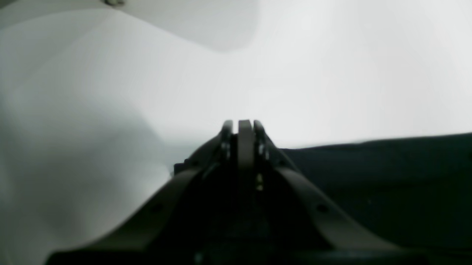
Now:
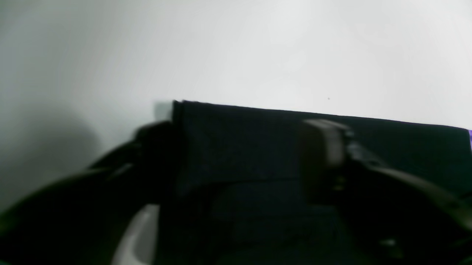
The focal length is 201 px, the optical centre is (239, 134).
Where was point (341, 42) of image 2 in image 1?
[368, 98]
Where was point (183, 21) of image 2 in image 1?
[194, 84]
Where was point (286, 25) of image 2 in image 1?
[306, 83]
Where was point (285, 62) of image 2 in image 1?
[306, 125]
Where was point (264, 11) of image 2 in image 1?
[280, 67]
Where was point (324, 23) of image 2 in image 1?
[348, 77]
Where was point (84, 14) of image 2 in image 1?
[93, 82]
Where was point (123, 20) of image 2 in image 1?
[132, 87]
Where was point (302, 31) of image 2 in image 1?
[324, 88]
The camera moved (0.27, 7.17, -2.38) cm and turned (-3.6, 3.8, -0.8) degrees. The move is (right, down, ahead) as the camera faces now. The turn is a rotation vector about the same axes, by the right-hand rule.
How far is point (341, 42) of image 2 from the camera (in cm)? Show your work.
Same point in image 1: (368, 98)
Lens distortion: small
With the camera's turn undone = (368, 98) rotated by (3.6, -3.8, 0.8) degrees = (352, 88)
Disparity in y = 88 - 42 = 46 px
Pixels from centre = 88 - 134 = -46 px
Depth = (focal length × move down - pixels from centre × move ahead) / disparity = (201 × 7.17 - (-46) × (-2.38)) / 46 = (1441.17 - 109.48) / 46 = 1331.69 / 46 = 28.9 cm
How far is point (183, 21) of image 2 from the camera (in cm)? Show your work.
Same point in image 1: (194, 84)
Lens distortion: small
With the camera's turn undone = (194, 84) rotated by (3.6, -3.8, 0.8) degrees = (180, 69)
Disparity in y = 69 - 21 = 48 px
Pixels from centre = 69 - 134 = -65 px
Depth = (focal length × move down - pixels from centre × move ahead) / disparity = (201 × 7.17 - (-65) × (-2.38)) / 48 = (1441.17 - 154.7) / 48 = 1286.47 / 48 = 26.8 cm
